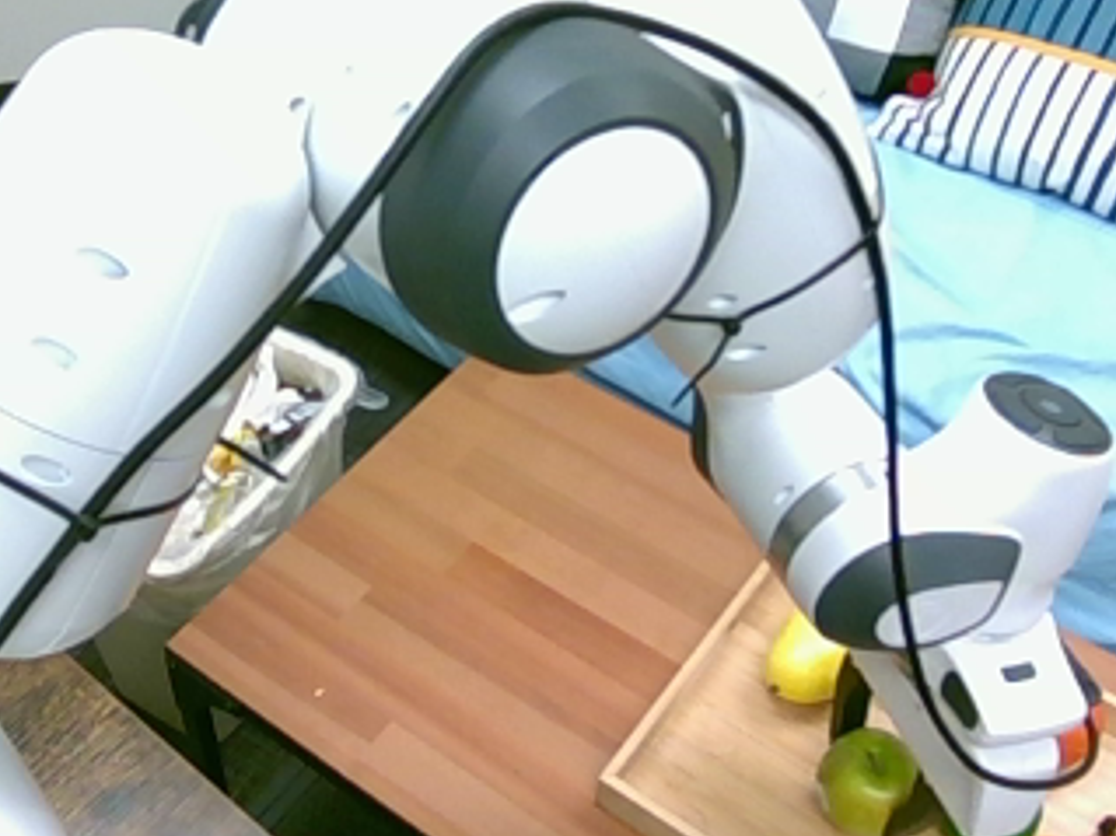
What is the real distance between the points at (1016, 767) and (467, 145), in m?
0.566
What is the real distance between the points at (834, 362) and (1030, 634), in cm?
31.5
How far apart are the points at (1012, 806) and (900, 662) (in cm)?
10.8
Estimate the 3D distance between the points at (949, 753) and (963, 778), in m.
0.016
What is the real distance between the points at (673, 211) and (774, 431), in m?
0.387
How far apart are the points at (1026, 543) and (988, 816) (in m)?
0.176
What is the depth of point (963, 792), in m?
0.788
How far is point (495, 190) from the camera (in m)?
0.362
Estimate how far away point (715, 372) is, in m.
0.548
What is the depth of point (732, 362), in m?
0.536
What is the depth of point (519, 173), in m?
0.361
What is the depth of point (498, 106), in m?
0.367
